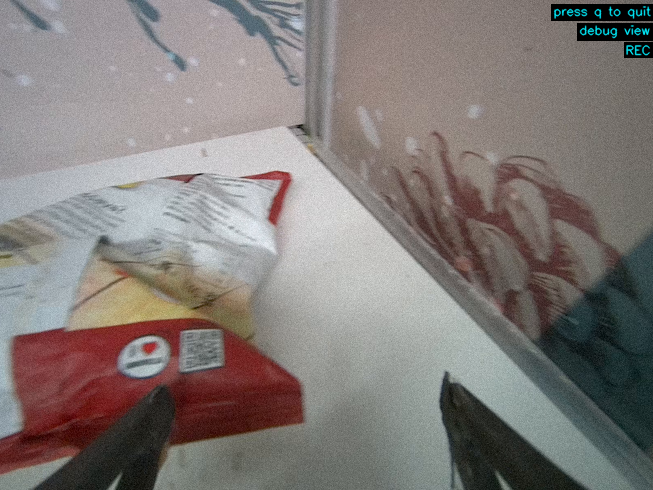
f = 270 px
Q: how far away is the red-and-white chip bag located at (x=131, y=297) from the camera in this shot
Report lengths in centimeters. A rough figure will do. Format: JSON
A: {"estimate_cm": 11}
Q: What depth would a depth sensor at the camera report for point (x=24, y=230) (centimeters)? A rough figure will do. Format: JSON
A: {"estimate_cm": 14}
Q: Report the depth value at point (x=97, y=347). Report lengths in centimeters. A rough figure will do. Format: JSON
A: {"estimate_cm": 10}
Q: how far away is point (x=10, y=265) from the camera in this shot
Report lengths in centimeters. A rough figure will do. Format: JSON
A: {"estimate_cm": 11}
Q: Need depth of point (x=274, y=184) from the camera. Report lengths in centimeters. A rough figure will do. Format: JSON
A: {"estimate_cm": 26}
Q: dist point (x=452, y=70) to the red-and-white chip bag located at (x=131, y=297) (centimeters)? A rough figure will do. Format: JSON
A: {"estimate_cm": 28}
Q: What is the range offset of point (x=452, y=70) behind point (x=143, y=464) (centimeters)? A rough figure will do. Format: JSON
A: {"estimate_cm": 16}
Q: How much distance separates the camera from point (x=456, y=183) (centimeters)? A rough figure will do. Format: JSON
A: {"estimate_cm": 27}
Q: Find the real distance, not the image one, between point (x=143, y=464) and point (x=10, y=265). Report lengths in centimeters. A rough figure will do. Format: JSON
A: {"estimate_cm": 10}
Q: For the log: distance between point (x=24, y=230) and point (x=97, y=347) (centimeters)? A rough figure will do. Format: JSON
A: {"estimate_cm": 10}
